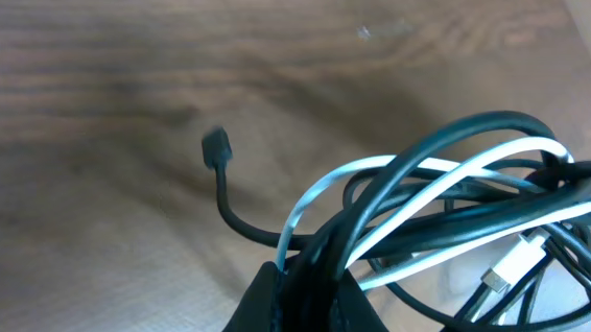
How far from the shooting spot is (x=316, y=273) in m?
0.084

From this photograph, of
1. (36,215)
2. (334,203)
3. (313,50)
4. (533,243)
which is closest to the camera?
(533,243)

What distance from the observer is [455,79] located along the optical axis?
0.387 m

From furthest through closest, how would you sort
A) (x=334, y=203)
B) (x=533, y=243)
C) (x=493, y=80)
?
(x=493, y=80), (x=334, y=203), (x=533, y=243)

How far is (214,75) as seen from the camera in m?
0.249

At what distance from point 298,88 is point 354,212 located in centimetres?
21.0

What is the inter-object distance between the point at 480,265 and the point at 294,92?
0.820 ft

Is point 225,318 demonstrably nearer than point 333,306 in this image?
No

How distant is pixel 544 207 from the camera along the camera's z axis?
0.095 metres

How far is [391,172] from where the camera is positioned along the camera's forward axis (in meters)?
0.088

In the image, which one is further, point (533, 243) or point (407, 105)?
point (407, 105)

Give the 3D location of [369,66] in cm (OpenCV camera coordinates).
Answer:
(7.2, -9.7, 32.6)

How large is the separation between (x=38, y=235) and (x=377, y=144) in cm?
25.1

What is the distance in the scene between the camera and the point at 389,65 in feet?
1.115

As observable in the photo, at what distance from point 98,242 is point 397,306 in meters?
0.223

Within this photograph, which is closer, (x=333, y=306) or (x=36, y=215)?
(x=333, y=306)

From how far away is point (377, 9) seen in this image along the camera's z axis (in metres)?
0.352

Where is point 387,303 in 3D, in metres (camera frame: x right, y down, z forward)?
(0.075, 0.111, 0.271)

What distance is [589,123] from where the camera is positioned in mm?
529

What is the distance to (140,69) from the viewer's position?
0.743 ft

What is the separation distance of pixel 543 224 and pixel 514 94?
0.414m

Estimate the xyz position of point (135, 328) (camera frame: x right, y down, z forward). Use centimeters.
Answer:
(-8.9, 9.1, 19.2)

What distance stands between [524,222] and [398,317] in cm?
20.9
